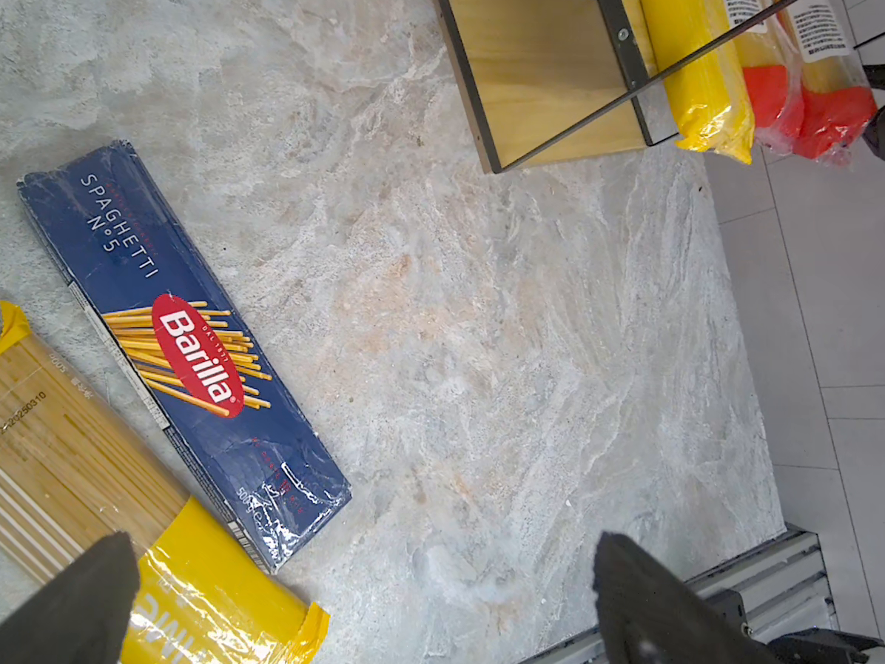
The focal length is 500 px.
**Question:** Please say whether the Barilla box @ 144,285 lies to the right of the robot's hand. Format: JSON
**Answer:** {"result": false}

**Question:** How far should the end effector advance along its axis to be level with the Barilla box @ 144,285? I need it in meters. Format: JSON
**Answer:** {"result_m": 0.208}

